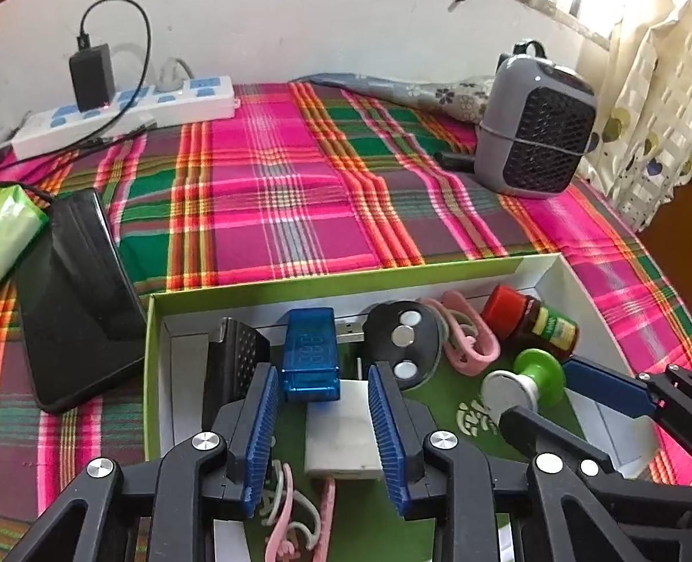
- What's the z-distance of pixel (196, 44) from the camera?
- roughly 34cm
- hey which is further back, pixel (391, 548) or pixel (328, 189)
- pixel (328, 189)
- Please compute the straight-line distance between pixel (374, 238) and pixel (404, 196).
- roughly 6cm
- Pixel (26, 325) is how far from the camera?
- roughly 13cm
- Give me the direct distance from pixel (328, 189) to pixel (26, 325).
- roughly 22cm
- Tell me how much more distant pixel (374, 238) is than pixel (396, 400).
- roughly 13cm
